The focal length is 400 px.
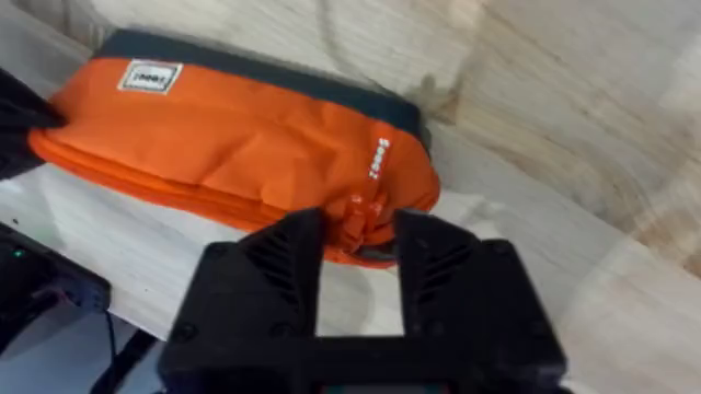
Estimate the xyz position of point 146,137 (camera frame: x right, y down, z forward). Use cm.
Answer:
(-10.7, -2.8, 20.5)

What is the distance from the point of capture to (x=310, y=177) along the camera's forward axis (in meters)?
0.200

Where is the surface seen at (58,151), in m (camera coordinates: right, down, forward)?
(-0.151, -0.020, 0.204)

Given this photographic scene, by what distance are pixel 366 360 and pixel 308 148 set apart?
126mm

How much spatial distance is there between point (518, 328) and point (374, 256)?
11.3cm

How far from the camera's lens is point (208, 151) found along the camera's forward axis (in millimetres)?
203

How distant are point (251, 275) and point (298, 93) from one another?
0.397 ft

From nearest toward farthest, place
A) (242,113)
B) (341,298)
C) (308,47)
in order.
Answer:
1. (242,113)
2. (308,47)
3. (341,298)

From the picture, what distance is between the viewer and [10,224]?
0.449m

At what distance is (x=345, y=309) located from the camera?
1.215 ft

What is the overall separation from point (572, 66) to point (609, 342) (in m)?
0.220

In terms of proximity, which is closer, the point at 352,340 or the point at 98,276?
the point at 352,340

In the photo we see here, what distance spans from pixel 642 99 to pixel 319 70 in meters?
0.175

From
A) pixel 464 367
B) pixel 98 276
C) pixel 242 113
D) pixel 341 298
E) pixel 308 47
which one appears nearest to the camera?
pixel 464 367

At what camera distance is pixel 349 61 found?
0.773ft

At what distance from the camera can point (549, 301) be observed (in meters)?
0.298

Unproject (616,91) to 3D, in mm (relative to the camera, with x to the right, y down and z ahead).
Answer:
(134, -51, 205)

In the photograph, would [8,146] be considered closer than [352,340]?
No

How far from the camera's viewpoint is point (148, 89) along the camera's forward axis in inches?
8.78

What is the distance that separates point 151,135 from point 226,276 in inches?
4.39

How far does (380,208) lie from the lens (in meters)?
0.209

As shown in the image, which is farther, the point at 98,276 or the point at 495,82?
the point at 98,276

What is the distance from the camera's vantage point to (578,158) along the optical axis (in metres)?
0.230
